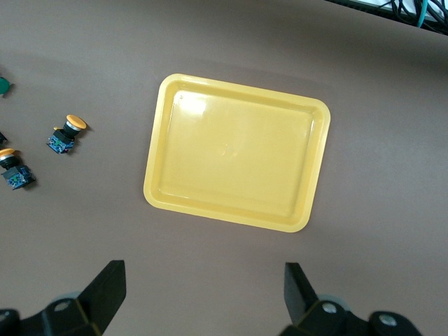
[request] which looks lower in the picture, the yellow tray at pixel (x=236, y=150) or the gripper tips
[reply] The gripper tips.
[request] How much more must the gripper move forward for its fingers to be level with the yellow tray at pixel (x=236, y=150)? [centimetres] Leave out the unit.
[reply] 39.9
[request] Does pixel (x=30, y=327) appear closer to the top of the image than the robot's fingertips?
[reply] No.
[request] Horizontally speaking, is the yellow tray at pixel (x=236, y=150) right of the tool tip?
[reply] Yes.
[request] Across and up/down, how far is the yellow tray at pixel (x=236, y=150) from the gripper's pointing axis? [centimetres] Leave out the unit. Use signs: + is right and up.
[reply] (3.7, 5.3)
